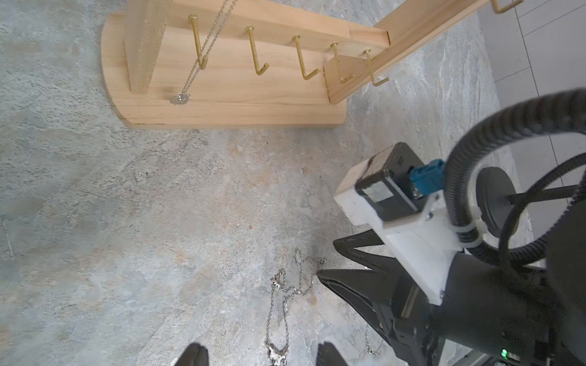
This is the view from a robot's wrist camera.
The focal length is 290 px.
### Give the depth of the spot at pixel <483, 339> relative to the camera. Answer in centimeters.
About 19 cm.

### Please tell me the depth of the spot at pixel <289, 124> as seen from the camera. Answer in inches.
Roughly 11 in from the viewpoint.

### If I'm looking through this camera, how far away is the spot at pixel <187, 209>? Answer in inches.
Somewhere near 9 in.

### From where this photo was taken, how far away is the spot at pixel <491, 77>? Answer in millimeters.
Its depth is about 620 mm.

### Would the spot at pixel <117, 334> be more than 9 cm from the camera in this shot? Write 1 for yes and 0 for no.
1

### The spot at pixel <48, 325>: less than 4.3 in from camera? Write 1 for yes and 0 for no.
0

